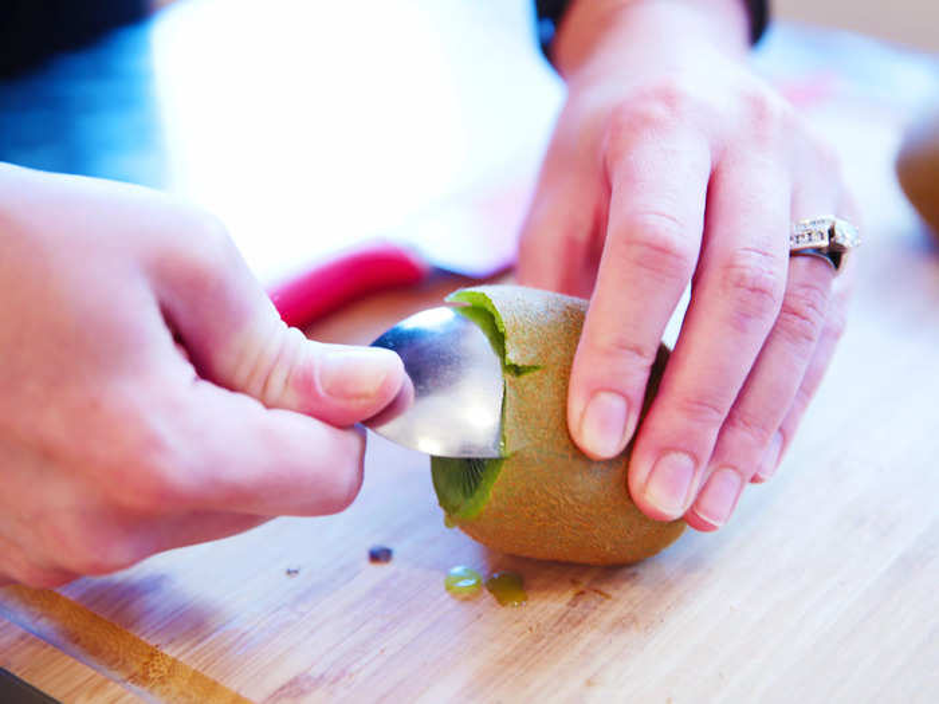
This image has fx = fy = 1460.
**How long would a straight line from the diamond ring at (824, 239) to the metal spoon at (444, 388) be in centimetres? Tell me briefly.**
About 8.4 centimeters, straight-line.

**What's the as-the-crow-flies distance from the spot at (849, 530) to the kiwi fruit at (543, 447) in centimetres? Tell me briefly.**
About 7.2 centimeters.

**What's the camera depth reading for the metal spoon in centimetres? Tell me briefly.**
Somewhere near 27.6 centimeters.

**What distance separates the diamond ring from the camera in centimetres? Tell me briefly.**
The depth is 29.6 centimeters.

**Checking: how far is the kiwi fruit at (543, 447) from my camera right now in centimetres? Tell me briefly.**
About 27.4 centimeters from the camera.

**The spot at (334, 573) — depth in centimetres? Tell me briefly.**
29.4 centimeters.

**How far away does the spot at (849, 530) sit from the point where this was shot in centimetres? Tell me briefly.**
The spot at (849, 530) sits about 30.1 centimeters away.

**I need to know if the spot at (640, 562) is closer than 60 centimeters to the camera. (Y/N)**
Y

